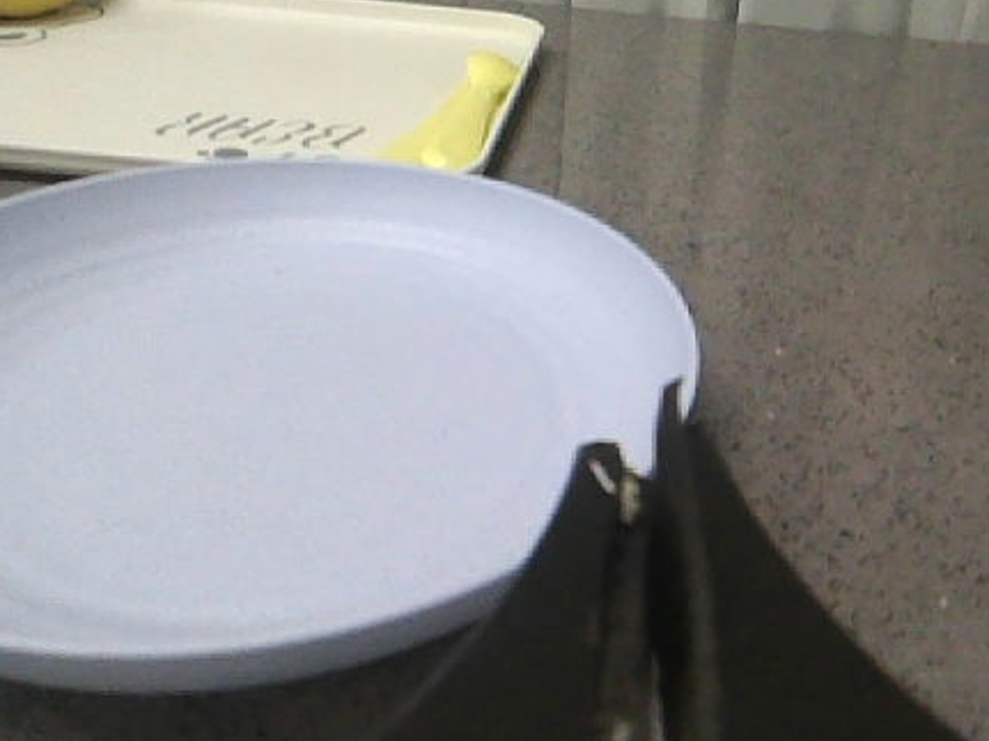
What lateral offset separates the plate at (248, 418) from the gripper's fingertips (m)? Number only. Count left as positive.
+0.10

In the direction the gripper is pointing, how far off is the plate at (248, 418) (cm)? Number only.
17

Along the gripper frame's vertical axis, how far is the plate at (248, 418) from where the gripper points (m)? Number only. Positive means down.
+0.09

